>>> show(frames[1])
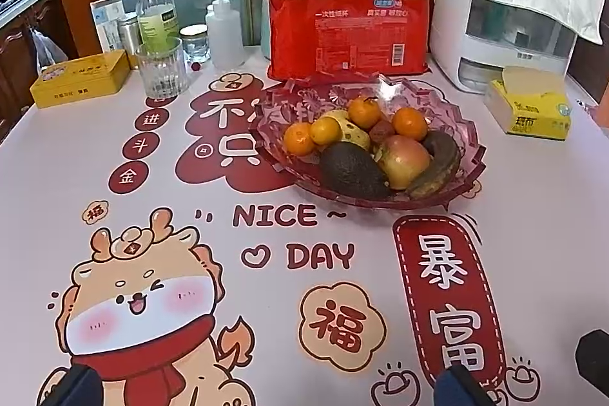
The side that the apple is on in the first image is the right.
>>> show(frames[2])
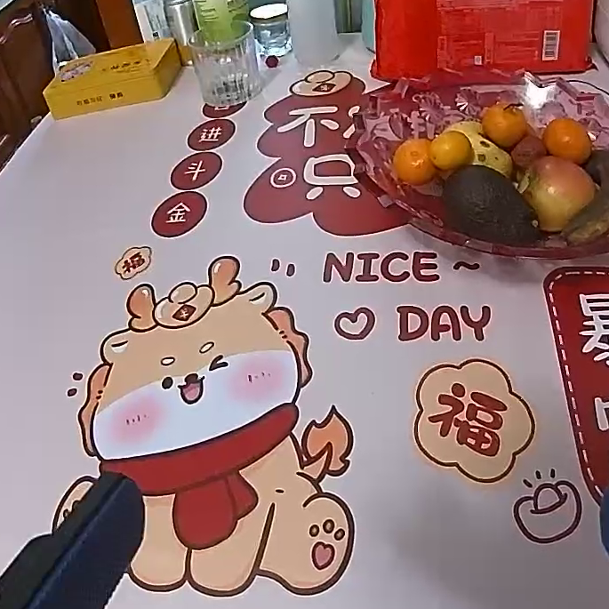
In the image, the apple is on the right.
